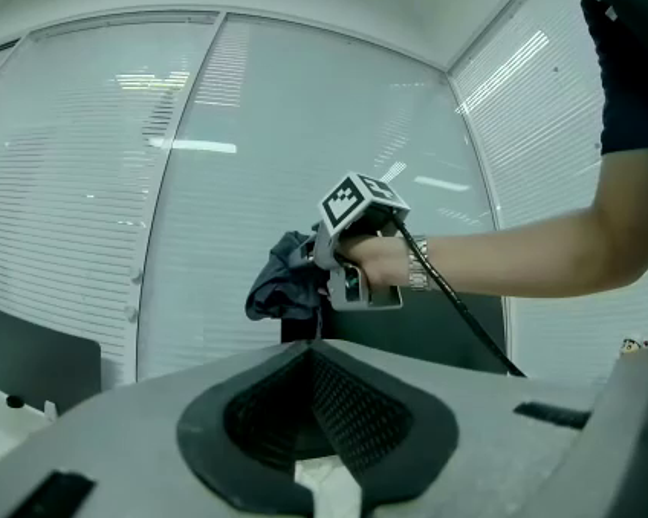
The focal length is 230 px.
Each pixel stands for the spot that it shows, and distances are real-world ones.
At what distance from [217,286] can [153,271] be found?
170 mm

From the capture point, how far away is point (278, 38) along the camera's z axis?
2.423 ft

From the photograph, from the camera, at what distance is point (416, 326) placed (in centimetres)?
48.4

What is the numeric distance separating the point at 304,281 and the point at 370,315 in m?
0.17

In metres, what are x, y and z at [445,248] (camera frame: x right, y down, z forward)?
(0.129, -0.009, 0.233)

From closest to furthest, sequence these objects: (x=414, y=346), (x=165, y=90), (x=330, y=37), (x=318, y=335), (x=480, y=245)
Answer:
1. (x=480, y=245)
2. (x=318, y=335)
3. (x=414, y=346)
4. (x=165, y=90)
5. (x=330, y=37)

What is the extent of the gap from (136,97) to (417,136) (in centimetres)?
109.3

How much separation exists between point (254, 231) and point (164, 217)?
0.25 meters

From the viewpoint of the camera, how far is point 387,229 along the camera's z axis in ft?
0.93

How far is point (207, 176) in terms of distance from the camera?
570 millimetres

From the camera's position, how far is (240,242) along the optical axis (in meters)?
0.58

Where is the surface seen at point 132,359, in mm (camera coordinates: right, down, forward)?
(-450, 260, 435)

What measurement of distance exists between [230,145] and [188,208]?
0.23 m

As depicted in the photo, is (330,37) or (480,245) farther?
(330,37)

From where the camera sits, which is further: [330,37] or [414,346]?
[330,37]

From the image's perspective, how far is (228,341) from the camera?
0.53 m

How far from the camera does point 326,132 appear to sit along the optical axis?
28.22 inches

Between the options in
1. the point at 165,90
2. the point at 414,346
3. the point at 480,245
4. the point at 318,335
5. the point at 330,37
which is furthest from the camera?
the point at 330,37

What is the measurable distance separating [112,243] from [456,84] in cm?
175.4

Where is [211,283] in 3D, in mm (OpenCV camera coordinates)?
(-278, 66, 538)

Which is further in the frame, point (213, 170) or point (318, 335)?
point (213, 170)

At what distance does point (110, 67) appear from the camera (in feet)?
1.59

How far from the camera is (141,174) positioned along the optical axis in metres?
0.50
